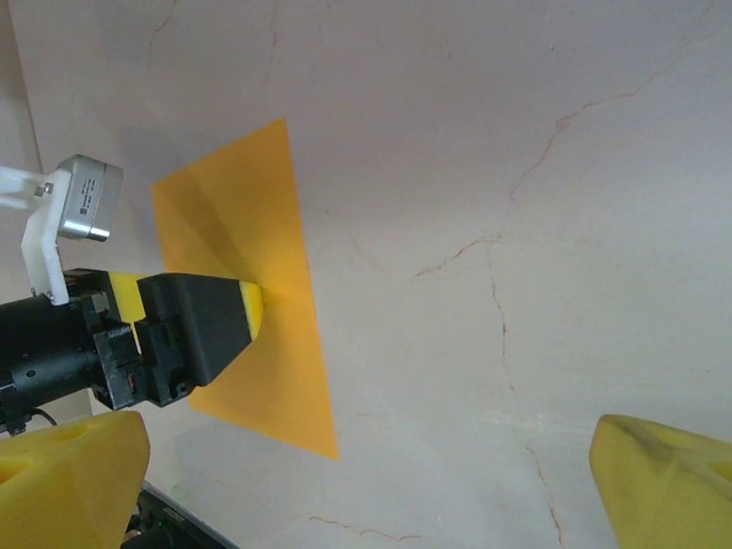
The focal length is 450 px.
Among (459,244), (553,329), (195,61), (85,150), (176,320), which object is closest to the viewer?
(553,329)

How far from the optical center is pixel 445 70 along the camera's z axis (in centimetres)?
17.2

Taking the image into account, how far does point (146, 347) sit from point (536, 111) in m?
0.202

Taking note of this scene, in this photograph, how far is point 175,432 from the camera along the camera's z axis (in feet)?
1.405

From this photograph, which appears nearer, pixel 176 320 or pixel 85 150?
pixel 176 320

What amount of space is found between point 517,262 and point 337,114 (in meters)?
0.111

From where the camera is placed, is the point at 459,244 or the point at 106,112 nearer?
the point at 459,244

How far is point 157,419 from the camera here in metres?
0.458

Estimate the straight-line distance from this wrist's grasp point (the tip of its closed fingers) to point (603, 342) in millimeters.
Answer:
96

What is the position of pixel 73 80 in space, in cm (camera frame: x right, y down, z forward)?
(-30.7, -20.6, 47.1)

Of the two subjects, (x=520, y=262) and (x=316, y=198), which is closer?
(x=520, y=262)

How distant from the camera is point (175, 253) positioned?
1.194 ft

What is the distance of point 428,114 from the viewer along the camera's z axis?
0.181 meters

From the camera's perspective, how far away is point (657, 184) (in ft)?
0.429

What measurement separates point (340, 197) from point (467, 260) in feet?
0.248

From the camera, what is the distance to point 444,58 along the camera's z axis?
0.562ft

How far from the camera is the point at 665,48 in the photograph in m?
0.124

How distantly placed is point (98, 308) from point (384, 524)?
184mm

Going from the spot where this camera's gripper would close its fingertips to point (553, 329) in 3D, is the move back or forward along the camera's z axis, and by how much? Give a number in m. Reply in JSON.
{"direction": "forward", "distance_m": 0.065}

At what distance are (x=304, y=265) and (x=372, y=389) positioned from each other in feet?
0.251

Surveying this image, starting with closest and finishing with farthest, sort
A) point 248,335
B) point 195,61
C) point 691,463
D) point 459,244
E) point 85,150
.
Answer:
point 691,463, point 459,244, point 248,335, point 195,61, point 85,150

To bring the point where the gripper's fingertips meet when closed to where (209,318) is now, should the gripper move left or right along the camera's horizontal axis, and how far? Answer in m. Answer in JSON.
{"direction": "left", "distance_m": 0.081}

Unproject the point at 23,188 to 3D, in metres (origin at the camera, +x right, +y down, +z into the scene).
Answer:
(-0.182, -0.046, 0.237)

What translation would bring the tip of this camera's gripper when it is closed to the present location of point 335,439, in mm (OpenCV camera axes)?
(-17, 61, 162)

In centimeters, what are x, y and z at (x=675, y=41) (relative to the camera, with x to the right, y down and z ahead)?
(8.6, -6.4, 12.3)

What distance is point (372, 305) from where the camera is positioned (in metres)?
0.219

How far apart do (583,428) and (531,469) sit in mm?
30
